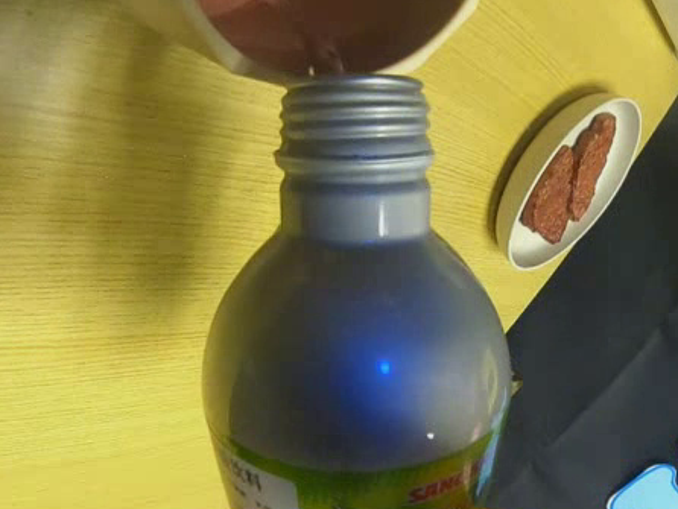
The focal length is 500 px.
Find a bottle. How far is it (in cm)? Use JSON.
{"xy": [356, 351], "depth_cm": 7.9}
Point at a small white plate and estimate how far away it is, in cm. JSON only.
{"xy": [525, 245], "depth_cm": 47.8}
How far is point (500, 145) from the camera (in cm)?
36.0
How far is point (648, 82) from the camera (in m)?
0.412
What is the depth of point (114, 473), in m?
0.382
